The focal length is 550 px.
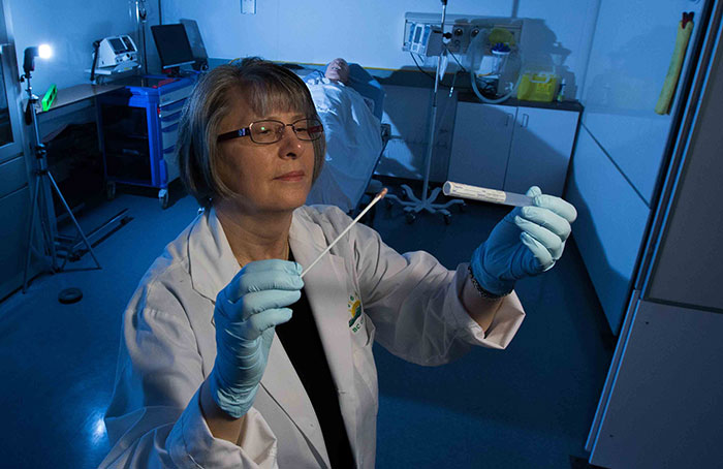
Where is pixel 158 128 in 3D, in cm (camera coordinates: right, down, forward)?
(-147, -77, 395)

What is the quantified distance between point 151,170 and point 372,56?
2.03 m

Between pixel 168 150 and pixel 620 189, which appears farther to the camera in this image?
pixel 168 150

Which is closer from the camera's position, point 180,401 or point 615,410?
point 180,401

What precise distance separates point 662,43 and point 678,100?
60 centimetres

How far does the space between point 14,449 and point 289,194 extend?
1646mm

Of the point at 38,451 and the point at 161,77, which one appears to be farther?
the point at 161,77

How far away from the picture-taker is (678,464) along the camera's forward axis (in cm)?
195

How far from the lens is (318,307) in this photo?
1.17m

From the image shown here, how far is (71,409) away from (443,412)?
58.4 inches

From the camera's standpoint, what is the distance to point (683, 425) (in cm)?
188

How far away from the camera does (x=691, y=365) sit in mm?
1812

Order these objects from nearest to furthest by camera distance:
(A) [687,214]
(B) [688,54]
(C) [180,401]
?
(C) [180,401]
(A) [687,214]
(B) [688,54]

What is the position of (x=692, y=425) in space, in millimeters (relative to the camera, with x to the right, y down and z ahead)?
(1135, 653, 1869)

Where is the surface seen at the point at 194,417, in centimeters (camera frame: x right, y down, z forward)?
(-23, 25, 74)

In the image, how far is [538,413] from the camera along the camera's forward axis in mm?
2285

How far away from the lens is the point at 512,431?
7.15 feet

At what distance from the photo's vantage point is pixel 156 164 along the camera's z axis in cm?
403

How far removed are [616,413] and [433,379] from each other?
78 cm

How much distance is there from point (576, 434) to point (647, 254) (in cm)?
86

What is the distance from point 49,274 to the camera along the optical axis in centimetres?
310

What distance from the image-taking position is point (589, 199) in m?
3.56

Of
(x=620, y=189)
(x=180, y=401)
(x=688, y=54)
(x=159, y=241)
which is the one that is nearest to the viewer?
(x=180, y=401)
